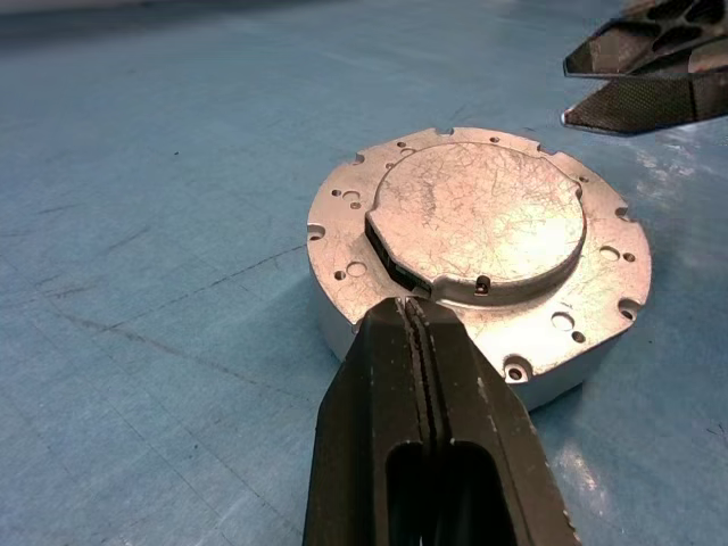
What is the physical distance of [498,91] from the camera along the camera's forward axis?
325mm

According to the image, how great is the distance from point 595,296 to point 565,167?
52 millimetres

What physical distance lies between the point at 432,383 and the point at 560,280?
6.6 centimetres

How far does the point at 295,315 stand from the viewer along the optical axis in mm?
148

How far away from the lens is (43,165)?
209 mm

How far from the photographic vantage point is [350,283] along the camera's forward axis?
119 millimetres

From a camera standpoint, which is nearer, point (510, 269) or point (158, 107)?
point (510, 269)

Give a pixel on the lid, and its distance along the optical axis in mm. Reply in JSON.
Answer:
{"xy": [478, 215], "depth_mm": 125}

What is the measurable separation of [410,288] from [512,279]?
2.6cm

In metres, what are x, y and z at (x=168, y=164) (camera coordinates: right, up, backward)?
(-0.096, 0.056, -0.217)

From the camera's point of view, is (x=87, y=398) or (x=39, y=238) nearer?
(x=87, y=398)

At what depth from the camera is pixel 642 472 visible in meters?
0.115

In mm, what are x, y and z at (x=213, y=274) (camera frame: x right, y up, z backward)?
(-54, 1, -160)

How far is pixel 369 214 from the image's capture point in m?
0.127

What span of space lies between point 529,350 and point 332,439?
0.063 m

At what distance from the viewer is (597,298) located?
4.56 inches

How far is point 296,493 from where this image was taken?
0.347 ft

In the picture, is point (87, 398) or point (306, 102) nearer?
point (87, 398)
